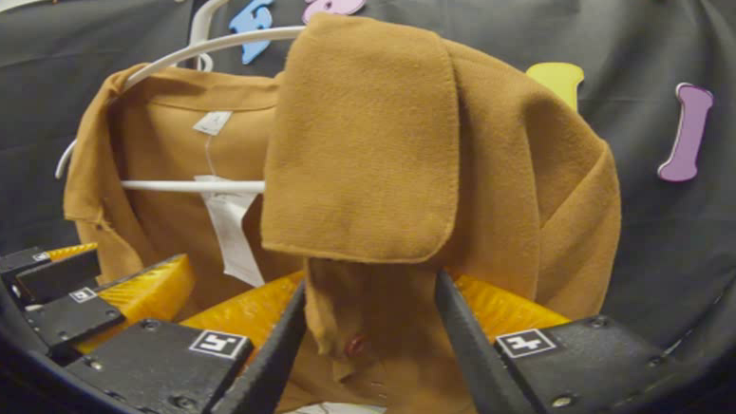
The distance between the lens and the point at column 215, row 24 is 63.0 cm.
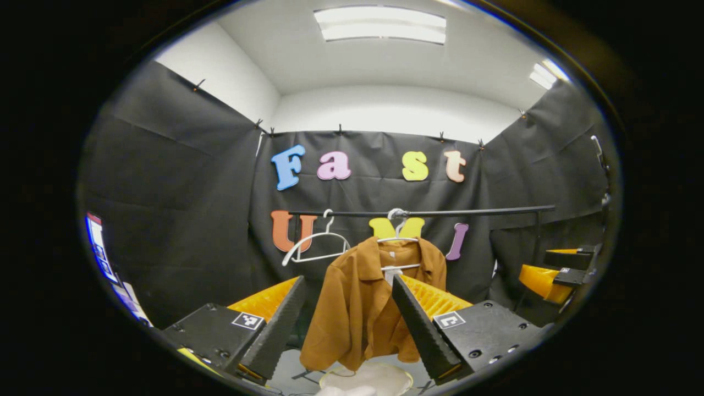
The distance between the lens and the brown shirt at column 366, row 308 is 39.5 cm.
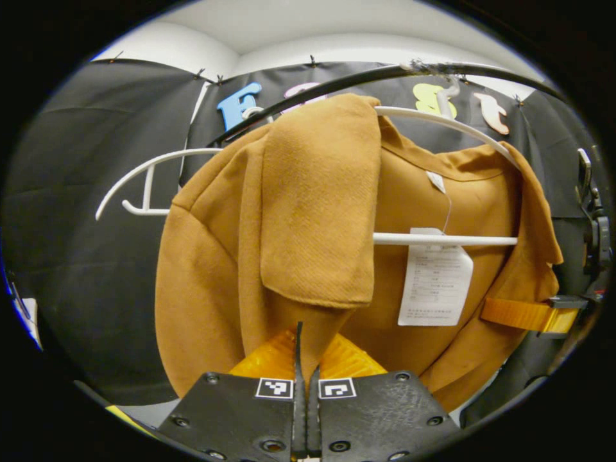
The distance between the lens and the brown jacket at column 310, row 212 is 7.8 cm.
